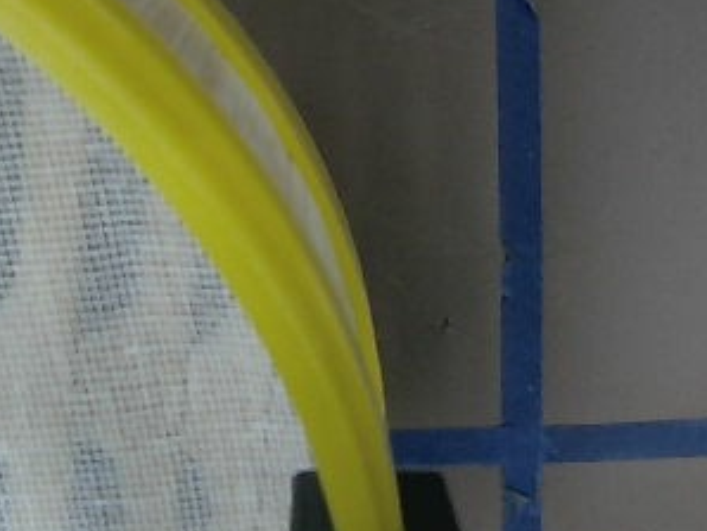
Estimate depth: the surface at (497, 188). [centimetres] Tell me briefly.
Close to 25.8 centimeters.

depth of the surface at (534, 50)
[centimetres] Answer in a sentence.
The depth is 24.9 centimeters.

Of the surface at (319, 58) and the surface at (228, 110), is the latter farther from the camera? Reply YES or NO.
NO

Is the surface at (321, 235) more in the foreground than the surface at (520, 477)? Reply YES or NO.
YES

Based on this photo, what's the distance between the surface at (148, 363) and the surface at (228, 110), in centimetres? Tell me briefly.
Just about 7.3 centimeters.

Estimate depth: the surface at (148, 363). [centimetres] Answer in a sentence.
I'd estimate 18.6 centimeters.

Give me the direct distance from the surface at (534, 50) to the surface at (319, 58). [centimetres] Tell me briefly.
Roughly 4.9 centimeters in a straight line.

